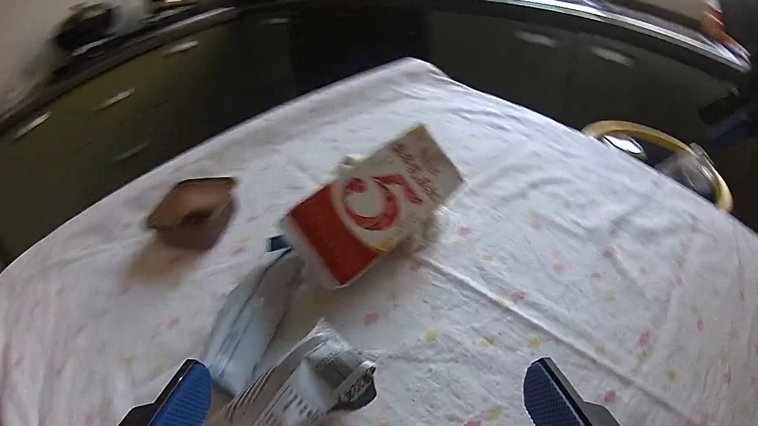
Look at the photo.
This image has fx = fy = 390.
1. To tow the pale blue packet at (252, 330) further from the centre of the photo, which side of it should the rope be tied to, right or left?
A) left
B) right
A) left
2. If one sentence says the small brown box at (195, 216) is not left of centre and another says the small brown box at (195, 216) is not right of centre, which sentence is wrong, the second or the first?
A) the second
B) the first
B) the first
